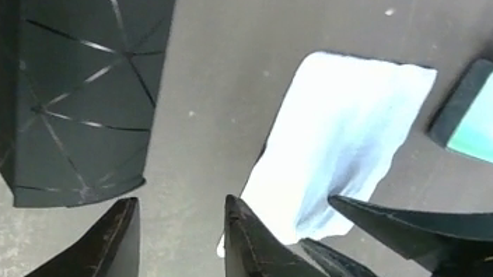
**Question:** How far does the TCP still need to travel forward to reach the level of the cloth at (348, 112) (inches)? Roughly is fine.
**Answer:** About 6 in.

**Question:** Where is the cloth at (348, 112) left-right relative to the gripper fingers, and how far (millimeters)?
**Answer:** Right: 99 mm.

